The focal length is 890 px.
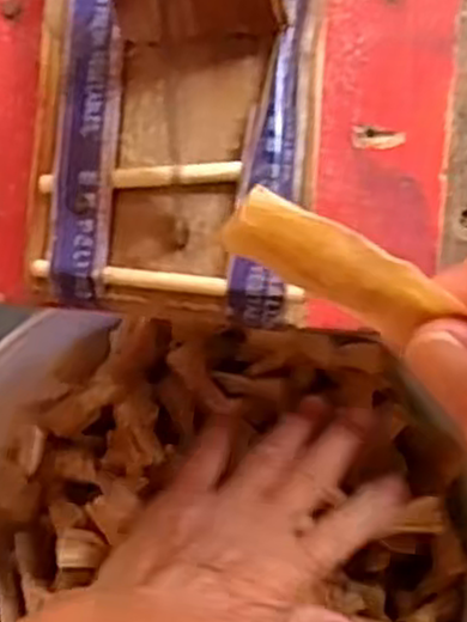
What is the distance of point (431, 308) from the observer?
184 mm

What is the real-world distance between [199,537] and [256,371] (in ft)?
0.37

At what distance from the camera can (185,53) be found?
0.28m

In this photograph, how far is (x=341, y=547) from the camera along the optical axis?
408 millimetres

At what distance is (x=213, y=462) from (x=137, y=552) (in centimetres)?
6.0

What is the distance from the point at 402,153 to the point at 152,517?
0.21 metres

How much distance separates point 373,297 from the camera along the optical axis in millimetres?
184

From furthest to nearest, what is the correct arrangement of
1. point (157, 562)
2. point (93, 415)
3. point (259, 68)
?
point (93, 415) > point (157, 562) > point (259, 68)

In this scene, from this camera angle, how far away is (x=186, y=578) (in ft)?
1.26

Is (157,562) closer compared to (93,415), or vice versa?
(157,562)

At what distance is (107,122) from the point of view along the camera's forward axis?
10.87 inches

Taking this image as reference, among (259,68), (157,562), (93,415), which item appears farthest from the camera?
(93,415)

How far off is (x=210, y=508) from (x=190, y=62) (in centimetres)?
20.9

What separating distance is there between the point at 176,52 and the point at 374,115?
0.07m

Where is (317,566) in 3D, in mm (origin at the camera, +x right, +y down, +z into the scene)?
(39, 118, 404)

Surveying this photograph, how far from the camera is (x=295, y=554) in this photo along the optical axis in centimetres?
39.9

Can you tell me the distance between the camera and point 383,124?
0.955 ft

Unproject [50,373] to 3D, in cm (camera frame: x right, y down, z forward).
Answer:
(-10.0, 3.5, 49.0)

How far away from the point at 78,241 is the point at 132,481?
20.7cm

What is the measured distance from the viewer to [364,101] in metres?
0.29

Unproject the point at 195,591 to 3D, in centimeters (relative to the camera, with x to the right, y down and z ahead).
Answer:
(-1.6, 12.1, 38.0)
